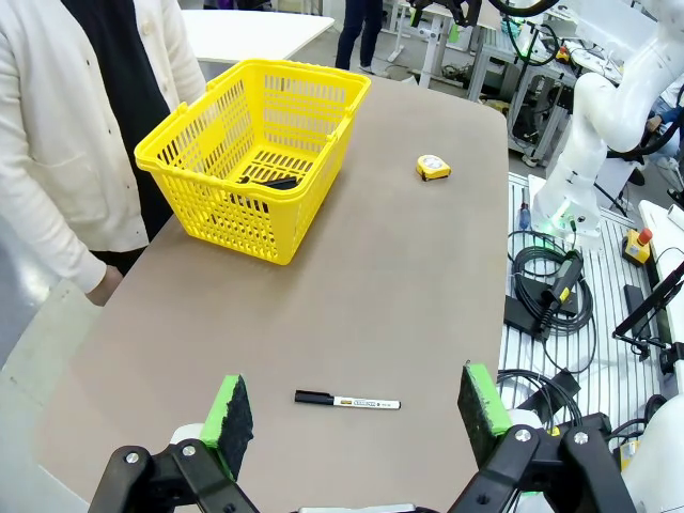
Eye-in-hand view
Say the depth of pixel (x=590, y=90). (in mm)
approx. 669 mm
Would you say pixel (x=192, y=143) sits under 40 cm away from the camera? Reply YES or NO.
NO
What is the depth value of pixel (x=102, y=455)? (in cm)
approx. 39.5 cm
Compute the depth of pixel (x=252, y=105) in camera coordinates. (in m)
approx. 0.708 m
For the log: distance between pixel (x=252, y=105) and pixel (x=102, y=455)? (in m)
approx. 0.660 m
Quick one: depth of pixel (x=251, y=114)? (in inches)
approx. 28.4 in
